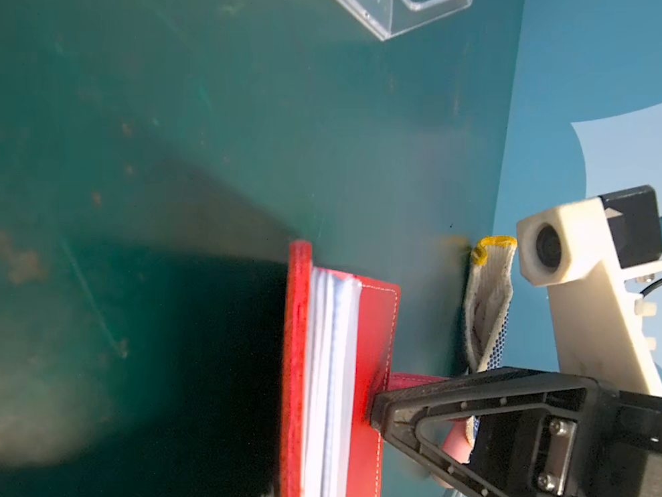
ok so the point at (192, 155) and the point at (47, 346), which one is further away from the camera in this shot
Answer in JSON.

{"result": "point at (192, 155)"}

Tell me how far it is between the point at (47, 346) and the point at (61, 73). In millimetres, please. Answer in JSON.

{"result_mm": 37}

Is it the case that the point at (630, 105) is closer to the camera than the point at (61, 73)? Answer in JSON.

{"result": false}

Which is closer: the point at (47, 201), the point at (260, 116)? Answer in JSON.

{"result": "point at (47, 201)"}

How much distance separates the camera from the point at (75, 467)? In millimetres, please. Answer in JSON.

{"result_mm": 68}

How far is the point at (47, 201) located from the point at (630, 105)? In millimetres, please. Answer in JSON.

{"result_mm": 681}

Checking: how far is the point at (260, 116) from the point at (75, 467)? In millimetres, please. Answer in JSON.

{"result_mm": 81}

